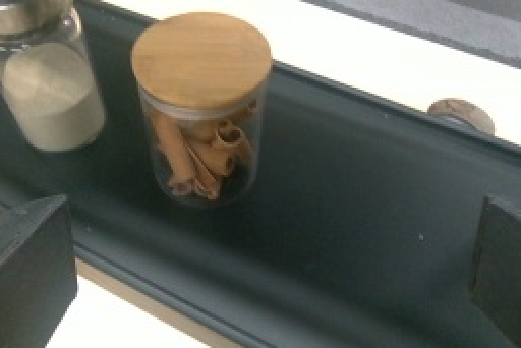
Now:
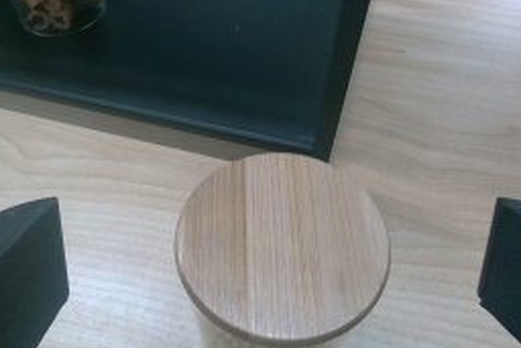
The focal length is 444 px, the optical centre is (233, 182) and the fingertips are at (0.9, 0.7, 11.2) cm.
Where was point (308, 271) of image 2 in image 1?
out of view
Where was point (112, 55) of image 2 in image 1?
[267, 253]
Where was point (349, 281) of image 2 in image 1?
out of view
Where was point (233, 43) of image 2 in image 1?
[417, 263]
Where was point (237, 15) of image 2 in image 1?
[422, 217]
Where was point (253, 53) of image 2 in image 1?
[444, 286]
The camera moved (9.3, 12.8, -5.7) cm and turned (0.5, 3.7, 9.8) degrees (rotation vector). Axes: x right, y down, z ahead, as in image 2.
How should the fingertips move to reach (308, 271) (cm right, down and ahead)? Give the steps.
Match in image 1: out of view, so can't triangulate
Estimated depth ~ 13.2 cm
Right of the camera = (x - centre x) * depth / focal length = (308 - 233) * 13.2 / 444 = 2.2 cm
Down from the camera = (y - centre y) * depth / focal length = (271 - 182) * 13.2 / 444 = 2.6 cm
Offset = (right, down, depth) - fingertips = (2.2, 2.6, 13.2) - (0.9, 0.7, 11.2) = (1.3, 1.9, 2.0) cm
Would closing now pinch that exact spot? no
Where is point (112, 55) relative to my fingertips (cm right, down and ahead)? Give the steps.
Match in image 1: (267, 253)
Lens distortion: small
Corrected for the turn = (267, 253) rotated by (-0.5, -3.7, -9.8) degrees = (250, 252)
Parallax in y = 252 - 55 = 197 px
Pixels from centre = 252 - 182 = 70 px
Depth = (focal length * move down - pixels from centre * move ahead) / parallax = (444 * 12.8 - 70 * (-5.7)) / 197 = (5683.2 - (-399)) / 197 = 6082.2 / 197 = 30.9 cm
Right of the camera = (x - centre x) * depth / focal length = (112 - 233) * 30.9 / 444 = -8.4 cm
Down from the camera = (y - centre y) * depth / focal length = (55 - 182) * 30.9 / 444 = -8.8 cm
Offset = (right, down, depth) - fingertips = (-8.4, -8.8, 30.9) - (0.9, 0.7, 11.2) = (-9.3, -9.5, 19.7) cm
Would closing now pinch that exact spot? no
